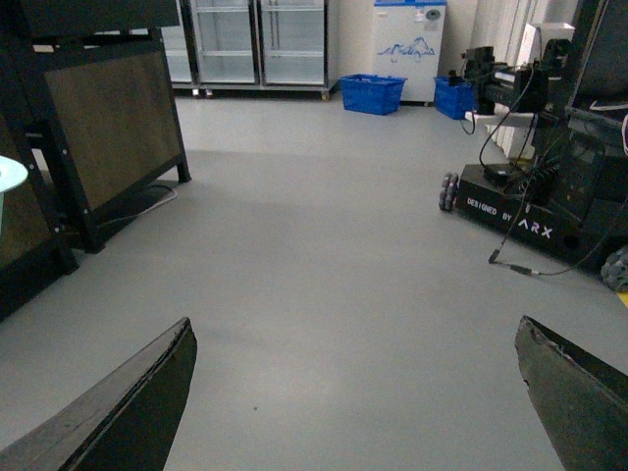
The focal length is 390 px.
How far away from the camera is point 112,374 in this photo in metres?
0.075

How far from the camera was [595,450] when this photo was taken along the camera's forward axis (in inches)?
2.89

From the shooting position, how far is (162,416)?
8.2cm

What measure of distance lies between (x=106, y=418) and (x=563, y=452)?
8.9cm

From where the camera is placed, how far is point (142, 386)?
0.243 ft

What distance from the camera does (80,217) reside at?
1.268 metres

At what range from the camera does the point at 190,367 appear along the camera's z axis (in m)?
0.104

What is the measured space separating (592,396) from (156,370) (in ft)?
0.284

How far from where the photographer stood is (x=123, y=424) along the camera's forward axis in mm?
69

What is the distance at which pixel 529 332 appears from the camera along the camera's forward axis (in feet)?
0.317

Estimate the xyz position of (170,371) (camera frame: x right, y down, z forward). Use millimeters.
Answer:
(-31, 29, 85)

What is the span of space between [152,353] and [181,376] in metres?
0.011

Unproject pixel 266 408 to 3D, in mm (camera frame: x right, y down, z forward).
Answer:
(-93, 326, 755)
